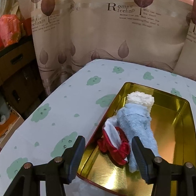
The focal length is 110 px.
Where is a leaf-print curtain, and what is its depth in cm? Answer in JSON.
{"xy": [127, 38], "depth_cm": 39.8}
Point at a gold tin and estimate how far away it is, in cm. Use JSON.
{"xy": [188, 128], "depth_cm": 18.4}
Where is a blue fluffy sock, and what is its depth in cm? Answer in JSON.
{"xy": [136, 124], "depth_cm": 14.6}
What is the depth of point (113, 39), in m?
0.425
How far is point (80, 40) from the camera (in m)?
0.441
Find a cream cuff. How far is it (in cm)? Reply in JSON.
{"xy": [140, 98], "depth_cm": 21.5}
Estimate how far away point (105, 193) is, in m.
0.133
